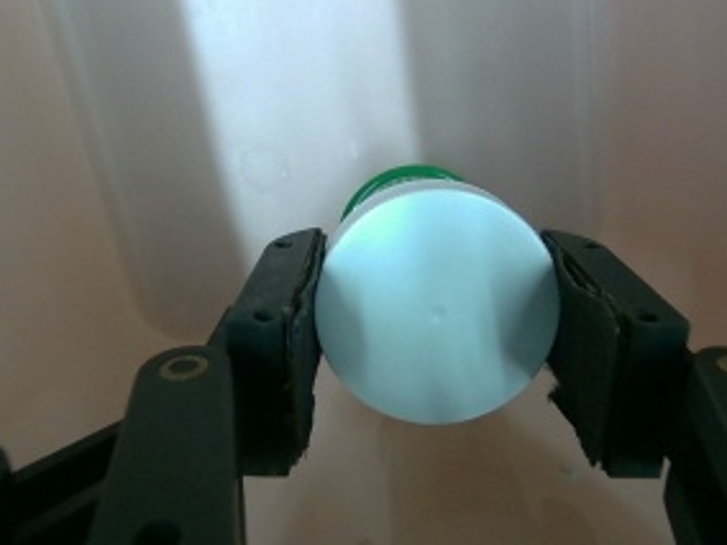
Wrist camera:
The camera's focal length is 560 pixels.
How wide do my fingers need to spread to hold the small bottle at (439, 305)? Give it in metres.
0.04 metres
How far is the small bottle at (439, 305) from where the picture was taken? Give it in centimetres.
9 centimetres
